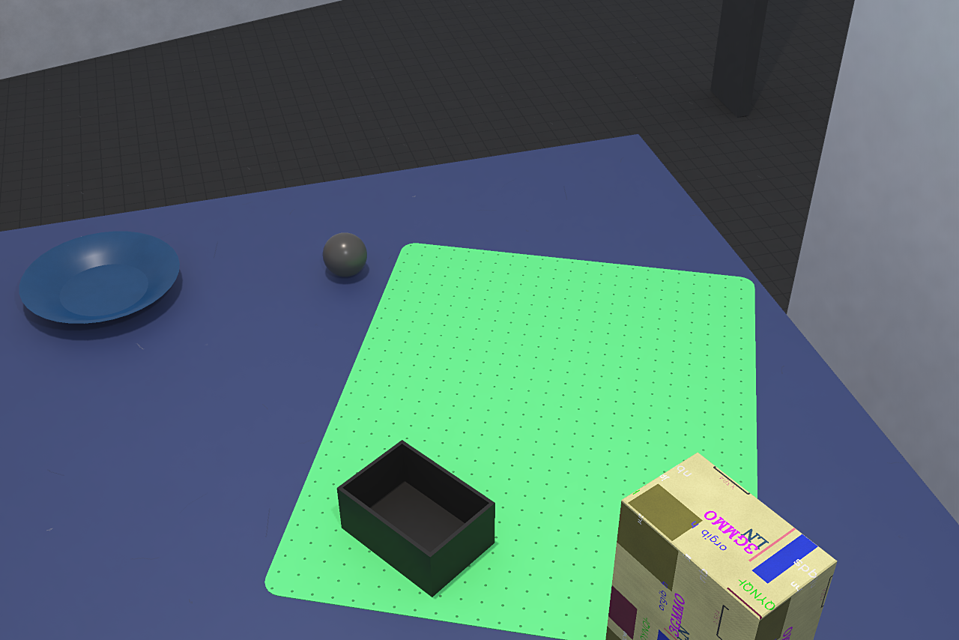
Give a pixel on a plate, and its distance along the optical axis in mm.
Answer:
(99, 277), 1079 mm

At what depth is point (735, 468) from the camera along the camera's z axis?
2.899ft

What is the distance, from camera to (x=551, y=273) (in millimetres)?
1087

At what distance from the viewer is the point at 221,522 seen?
84.2cm

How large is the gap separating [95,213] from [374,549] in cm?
175.3

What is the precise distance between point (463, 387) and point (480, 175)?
34.8cm

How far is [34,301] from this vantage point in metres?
1.029

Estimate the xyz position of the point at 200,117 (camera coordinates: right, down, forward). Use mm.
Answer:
(-672, -488, 2684)

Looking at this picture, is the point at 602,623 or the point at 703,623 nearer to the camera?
the point at 703,623

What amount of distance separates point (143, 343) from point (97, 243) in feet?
0.508

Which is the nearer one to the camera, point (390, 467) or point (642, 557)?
point (642, 557)

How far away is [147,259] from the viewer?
3.580ft

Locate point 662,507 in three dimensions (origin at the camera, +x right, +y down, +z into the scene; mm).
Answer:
(104, 106, 632)

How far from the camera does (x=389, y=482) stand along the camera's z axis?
855 millimetres

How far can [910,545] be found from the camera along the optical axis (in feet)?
2.703

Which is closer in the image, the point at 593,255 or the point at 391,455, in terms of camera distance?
the point at 391,455

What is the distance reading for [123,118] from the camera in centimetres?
268.2

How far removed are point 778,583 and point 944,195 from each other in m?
0.749

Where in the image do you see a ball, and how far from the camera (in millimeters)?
[345, 254], 1056 millimeters
